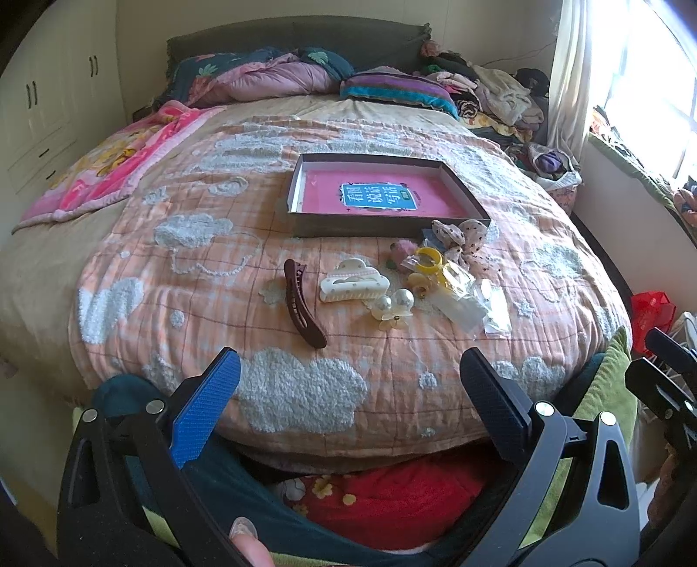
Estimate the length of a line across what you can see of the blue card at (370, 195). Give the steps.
Physical size ≈ 12.6 cm
Edges: (341, 194), (413, 197)
Size in pixels = √((413 − 341)² + (197 − 194)²) = 72 px
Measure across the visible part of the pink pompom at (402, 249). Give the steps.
Physical size ≈ 3.9 cm
Edges: (397, 269), (406, 239)
Size in pixels = √((406 − 397)² + (269 − 239)²) = 31 px
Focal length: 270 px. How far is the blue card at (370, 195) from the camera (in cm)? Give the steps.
Depth = focal length × physical size ÷ size in pixels = 270 × 12.6 ÷ 72 = 47.2 cm
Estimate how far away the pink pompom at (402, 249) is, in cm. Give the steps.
Depth = focal length × physical size ÷ size in pixels = 270 × 3.9 ÷ 31 = 34.0 cm
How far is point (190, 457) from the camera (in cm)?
6.1
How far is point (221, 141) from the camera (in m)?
0.642
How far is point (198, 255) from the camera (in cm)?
32.6
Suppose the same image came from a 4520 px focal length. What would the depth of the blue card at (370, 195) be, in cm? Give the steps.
Depth = focal length × physical size ÷ size in pixels = 4520 × 12.6 ÷ 72 = 791.0 cm
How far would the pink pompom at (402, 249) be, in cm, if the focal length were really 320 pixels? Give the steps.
Depth = focal length × physical size ÷ size in pixels = 320 × 3.9 ÷ 31 = 40.3 cm
